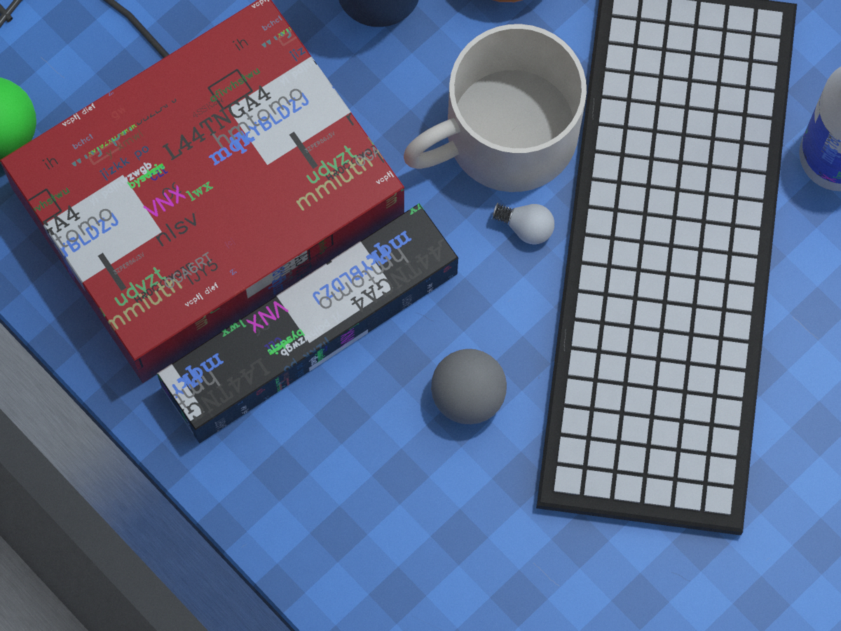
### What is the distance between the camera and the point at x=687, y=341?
5.7 ft.

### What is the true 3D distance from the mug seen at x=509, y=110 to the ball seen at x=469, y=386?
0.7 ft.

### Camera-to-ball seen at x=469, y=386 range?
5.5 ft.

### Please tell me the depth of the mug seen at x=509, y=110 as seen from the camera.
5.8 ft.

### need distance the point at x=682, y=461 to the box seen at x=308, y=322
0.8 ft.

